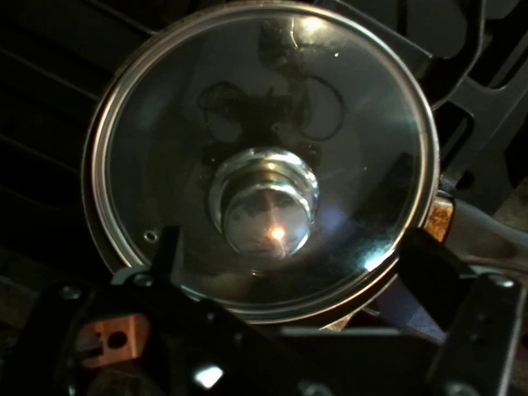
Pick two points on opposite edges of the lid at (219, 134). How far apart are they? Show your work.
Real span ≈ 17.5 cm
Edges: (112, 85), (418, 225)
Span in the image = √((418 - 112)² + (225 - 85)²) = 337 px
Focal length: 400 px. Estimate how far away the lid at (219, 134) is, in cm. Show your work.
Depth = focal length · real span / span in the image = 400 · 17.5 / 337 = 20.8 cm
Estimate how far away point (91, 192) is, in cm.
22.2
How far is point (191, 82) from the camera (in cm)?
20.7
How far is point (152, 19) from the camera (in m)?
0.256
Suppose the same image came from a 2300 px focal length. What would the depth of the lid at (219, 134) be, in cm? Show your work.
Depth = focal length · real span / span in the image = 2300 · 17.5 / 337 = 119.4 cm
